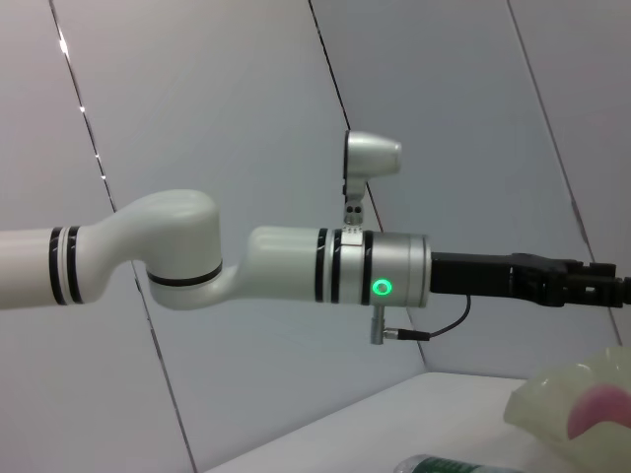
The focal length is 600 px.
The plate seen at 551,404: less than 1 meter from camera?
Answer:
yep
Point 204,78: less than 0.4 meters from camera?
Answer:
nope
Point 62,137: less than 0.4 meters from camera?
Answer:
nope
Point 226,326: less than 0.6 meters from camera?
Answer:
nope
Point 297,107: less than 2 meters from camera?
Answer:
yep
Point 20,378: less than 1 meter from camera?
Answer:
yep
